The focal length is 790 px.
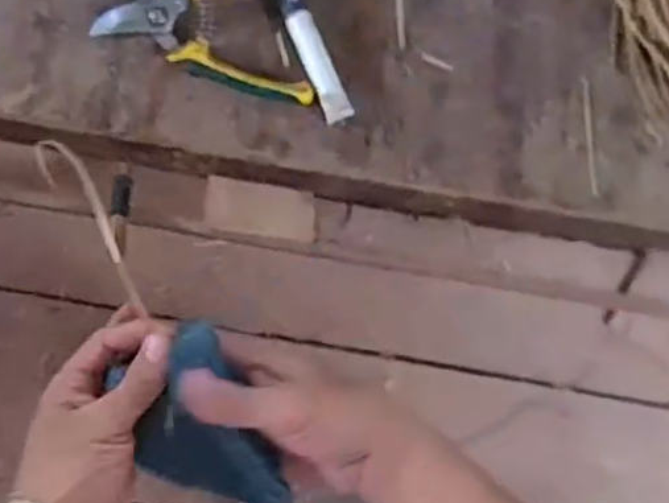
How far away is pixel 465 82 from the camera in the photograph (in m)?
0.690

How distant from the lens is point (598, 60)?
0.716m

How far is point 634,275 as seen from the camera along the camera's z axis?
1.439 m

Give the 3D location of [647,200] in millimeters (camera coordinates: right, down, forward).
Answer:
(251, -45, 717)

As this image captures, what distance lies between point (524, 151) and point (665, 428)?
0.927 meters

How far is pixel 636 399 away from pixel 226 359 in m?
1.145

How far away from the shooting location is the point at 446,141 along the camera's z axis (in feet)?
2.231

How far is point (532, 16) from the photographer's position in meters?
0.709

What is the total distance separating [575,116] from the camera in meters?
0.698

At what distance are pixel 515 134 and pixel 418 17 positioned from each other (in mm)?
126

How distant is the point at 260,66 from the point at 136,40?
10.5 centimetres

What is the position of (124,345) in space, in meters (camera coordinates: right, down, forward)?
(-0.126, 0.056, 0.459)

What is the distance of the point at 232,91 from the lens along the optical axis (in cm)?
63.9

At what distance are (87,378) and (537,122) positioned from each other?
1.418 feet

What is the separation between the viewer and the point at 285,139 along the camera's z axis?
25.16 inches

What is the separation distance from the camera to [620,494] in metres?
1.455

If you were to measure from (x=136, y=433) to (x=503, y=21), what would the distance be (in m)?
0.472

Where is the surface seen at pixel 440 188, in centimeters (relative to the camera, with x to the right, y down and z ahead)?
(8.0, -5.2, 66.4)
